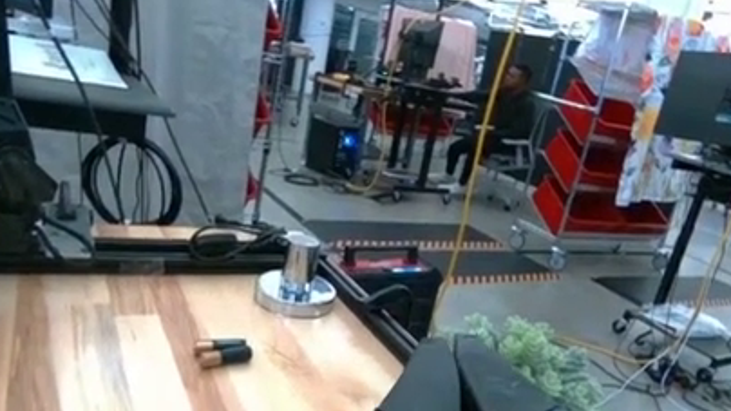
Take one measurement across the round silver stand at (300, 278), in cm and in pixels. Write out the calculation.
True size ~ 9.6 cm
Endpoints: (286, 315), (317, 239)
Size in pixels = sqrt((317 - 286)**2 + (315 - 239)**2) = 82 px
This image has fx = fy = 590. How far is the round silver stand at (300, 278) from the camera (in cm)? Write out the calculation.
Depth = focal length * true size / size in pixels = 590 * 9.6 / 82 = 69.1 cm
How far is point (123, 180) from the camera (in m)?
1.513
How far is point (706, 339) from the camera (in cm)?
311.9
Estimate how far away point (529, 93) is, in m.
4.360
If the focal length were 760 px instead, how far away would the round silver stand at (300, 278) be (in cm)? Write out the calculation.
Depth = focal length * true size / size in pixels = 760 * 9.6 / 82 = 89.0 cm
